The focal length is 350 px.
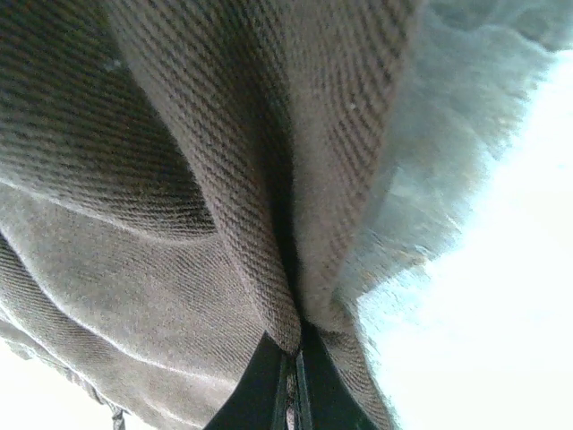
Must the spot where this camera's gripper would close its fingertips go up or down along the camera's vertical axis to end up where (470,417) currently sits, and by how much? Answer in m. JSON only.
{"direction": "down", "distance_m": 0.021}

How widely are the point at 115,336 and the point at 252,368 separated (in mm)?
82

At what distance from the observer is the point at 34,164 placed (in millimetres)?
70

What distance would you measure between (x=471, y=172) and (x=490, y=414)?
0.073 metres

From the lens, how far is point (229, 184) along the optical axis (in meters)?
0.070

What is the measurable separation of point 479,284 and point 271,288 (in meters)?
0.042

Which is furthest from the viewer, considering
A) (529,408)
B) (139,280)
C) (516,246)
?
(139,280)

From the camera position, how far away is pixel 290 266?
0.279 ft

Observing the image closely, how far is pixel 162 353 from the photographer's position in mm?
126

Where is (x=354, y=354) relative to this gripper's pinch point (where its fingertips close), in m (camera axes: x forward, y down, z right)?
(0.001, 0.005, 0.017)

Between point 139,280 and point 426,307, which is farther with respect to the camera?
point 139,280

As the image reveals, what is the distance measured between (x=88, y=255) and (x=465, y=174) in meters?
0.109

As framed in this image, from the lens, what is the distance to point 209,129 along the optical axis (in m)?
0.065

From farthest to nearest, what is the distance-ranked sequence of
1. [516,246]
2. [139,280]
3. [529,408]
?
[139,280], [529,408], [516,246]

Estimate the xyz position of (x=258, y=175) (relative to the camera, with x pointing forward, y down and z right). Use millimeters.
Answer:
(71, -9, -6)

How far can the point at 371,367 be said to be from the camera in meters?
0.100

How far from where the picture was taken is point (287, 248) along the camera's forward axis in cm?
8.3

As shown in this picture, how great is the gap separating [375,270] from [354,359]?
3.7 centimetres

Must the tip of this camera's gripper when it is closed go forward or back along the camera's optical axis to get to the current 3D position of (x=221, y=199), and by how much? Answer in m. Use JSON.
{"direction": "back", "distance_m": 0.024}

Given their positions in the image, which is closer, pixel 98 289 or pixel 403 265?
pixel 403 265

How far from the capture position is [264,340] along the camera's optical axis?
7.9 centimetres

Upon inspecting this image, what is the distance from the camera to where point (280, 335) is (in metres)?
0.080

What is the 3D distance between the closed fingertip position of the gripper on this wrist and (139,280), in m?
0.052

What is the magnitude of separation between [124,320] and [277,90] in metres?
0.099

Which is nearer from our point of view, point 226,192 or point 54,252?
point 226,192

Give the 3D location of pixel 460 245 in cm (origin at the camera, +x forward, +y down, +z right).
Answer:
(6.0, 0.5, 3.0)

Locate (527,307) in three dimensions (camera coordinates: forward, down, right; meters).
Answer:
(0.062, 0.016, 0.044)
